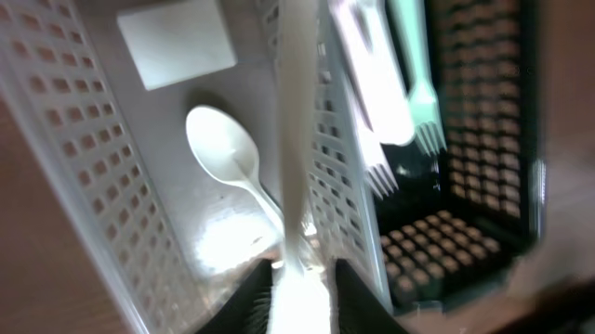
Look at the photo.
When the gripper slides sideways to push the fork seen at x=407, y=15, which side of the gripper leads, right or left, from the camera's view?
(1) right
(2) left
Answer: (1)
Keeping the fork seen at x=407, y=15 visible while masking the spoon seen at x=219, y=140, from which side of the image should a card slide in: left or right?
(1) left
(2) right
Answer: (1)
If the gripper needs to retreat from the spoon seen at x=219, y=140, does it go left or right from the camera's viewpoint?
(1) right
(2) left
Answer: (1)
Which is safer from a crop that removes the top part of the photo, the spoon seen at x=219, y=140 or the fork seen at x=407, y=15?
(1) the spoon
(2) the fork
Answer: (1)
